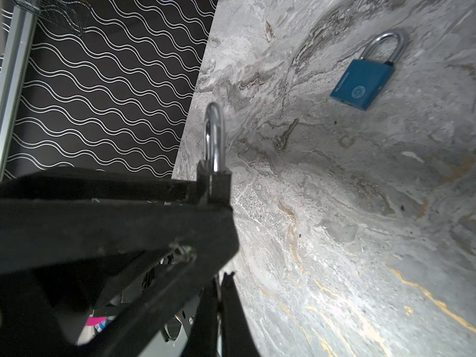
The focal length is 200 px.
Q1. Suppose the image is cut in two down the middle and only the right piece is saved. Is the padlock in the saved piece?
A1. Yes

Q2. If objects are stored in an array ordered by image column, with index 0 at the left, which gets index 0: the small silver key at pixel [279, 139] or the padlock?
A2. The small silver key

Q3. Suppose you tipped the photo onto its side so its top edge faced right. Which of the padlock or the small silver key at pixel [279, 139] would sit nearer the left edge?
A3. The small silver key

